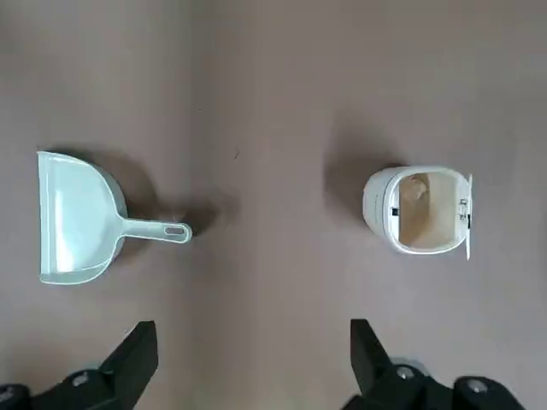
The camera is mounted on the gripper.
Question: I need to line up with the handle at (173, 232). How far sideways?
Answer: left by 0.161 m

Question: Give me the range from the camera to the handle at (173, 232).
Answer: 0.551 m

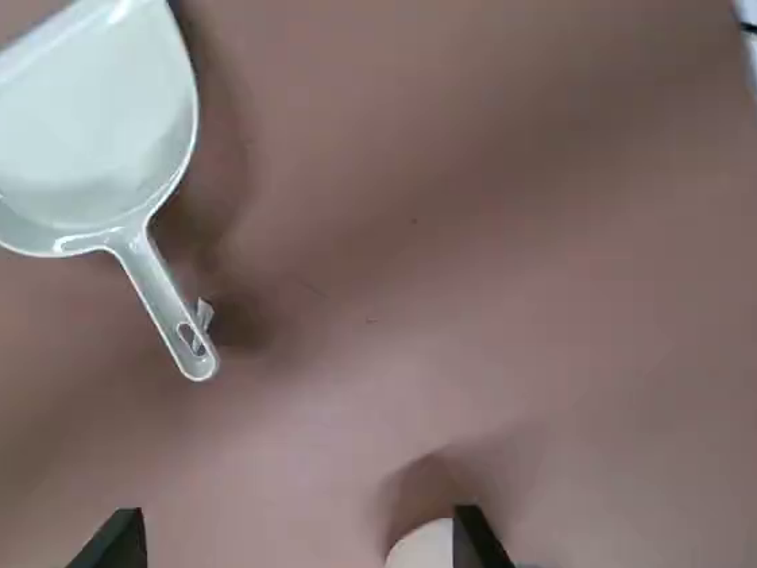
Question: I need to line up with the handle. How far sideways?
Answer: left by 0.114 m

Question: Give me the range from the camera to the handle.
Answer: 0.423 m

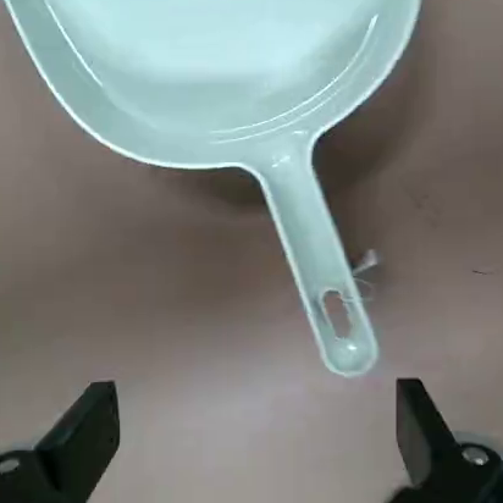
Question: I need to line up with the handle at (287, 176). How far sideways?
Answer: right by 0.008 m

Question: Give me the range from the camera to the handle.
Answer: 0.250 m

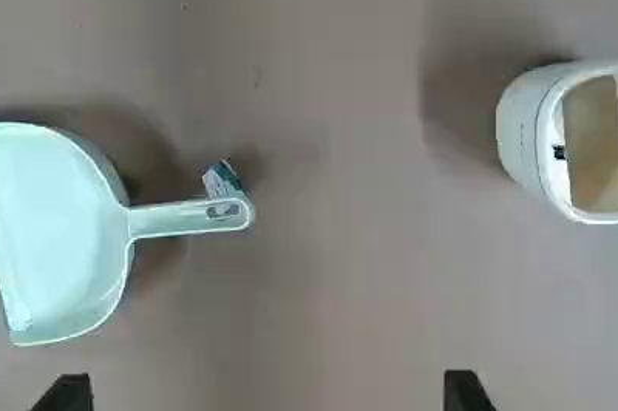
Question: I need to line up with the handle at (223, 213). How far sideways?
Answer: left by 0.068 m

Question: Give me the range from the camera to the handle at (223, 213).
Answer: 0.538 m

